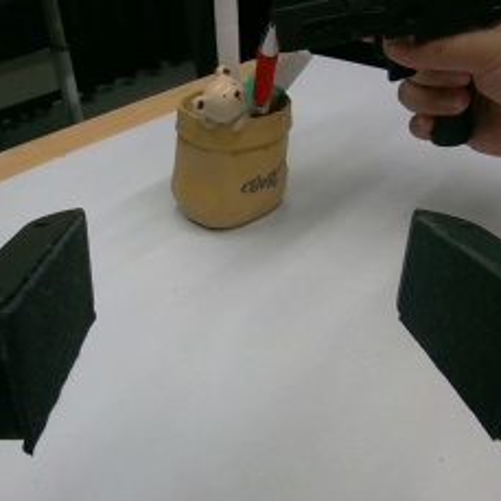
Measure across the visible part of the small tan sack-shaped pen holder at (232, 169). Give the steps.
Actual span: about 7.4 cm
Edge pixels: (176, 160), (285, 162)
Apparent span = sqrt((285 - 176)^2 + (162 - 160)^2) = 109 px
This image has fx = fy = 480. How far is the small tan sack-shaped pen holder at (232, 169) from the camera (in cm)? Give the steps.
Depth = focal length * actual span / apparent span = 480 * 7.4 / 109 = 32.6 cm
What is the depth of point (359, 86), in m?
0.548
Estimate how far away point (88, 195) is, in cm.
38.1
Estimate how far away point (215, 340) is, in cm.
25.7
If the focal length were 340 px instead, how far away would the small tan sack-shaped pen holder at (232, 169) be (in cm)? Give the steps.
Depth = focal length * actual span / apparent span = 340 * 7.4 / 109 = 23.1 cm
